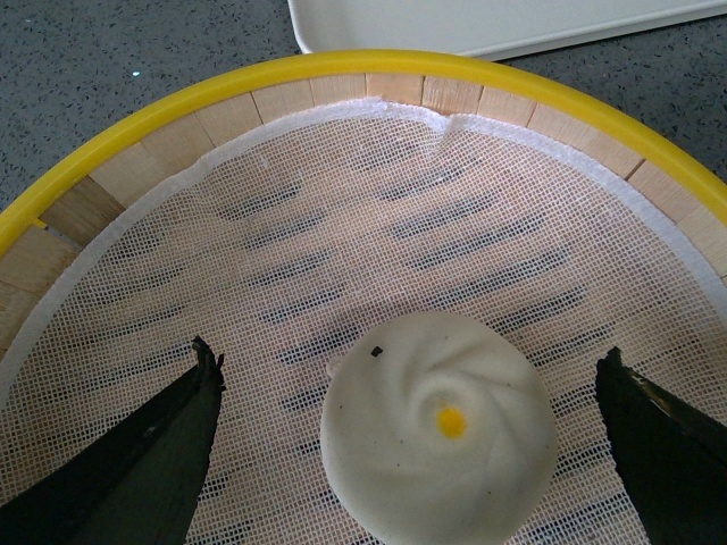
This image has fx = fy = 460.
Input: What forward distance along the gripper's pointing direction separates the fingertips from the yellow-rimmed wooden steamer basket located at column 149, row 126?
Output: 1.9 in
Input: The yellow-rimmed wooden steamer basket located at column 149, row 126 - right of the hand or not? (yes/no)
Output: no
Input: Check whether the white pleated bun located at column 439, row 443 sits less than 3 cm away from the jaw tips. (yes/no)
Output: yes
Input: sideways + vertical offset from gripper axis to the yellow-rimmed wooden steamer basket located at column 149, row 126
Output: left 2.6 in, then up 1.7 in
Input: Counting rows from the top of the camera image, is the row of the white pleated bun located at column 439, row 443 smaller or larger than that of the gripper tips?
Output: larger
